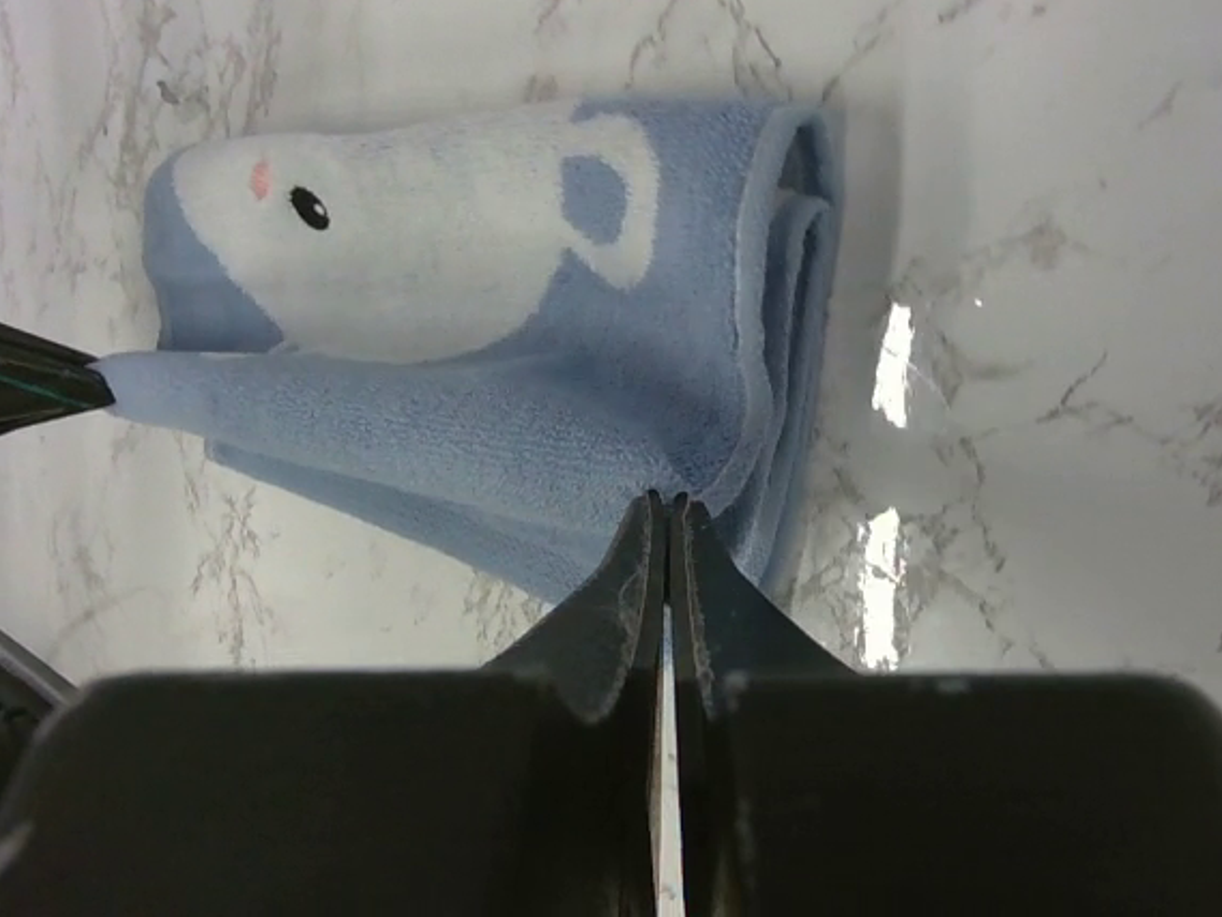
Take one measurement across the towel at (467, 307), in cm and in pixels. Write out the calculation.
Real span ≈ 11.5 cm
Opposite edges: (467, 117), (467, 561)
Apparent span = 561 - 117 = 444 px
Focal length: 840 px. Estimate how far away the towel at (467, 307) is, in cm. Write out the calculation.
Depth = focal length · real span / apparent span = 840 · 11.5 / 444 = 21.8 cm
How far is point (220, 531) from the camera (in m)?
0.349
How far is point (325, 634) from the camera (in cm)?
30.6
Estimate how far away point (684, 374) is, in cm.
18.5
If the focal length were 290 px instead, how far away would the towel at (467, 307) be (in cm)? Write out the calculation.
Depth = focal length · real span / apparent span = 290 · 11.5 / 444 = 7.5 cm
